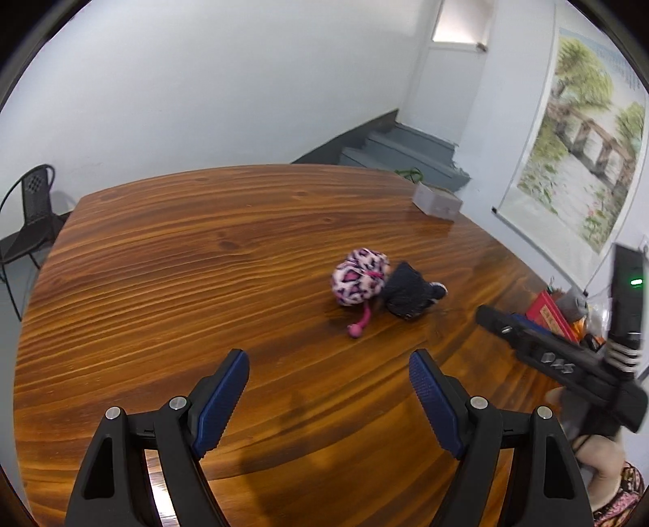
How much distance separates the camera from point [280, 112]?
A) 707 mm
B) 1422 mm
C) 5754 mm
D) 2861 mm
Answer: B)
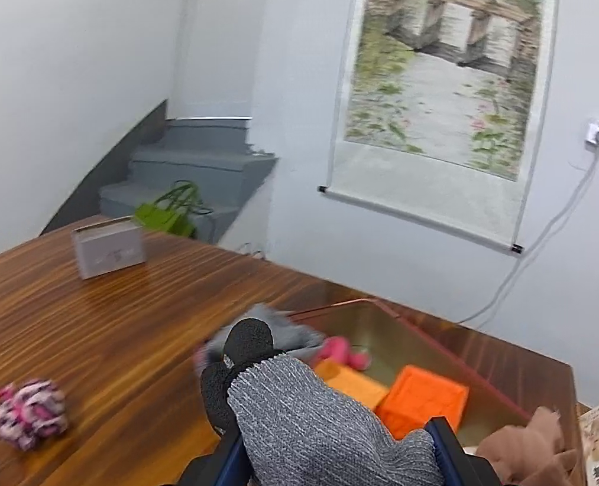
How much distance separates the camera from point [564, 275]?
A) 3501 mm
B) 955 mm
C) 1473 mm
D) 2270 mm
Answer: B)
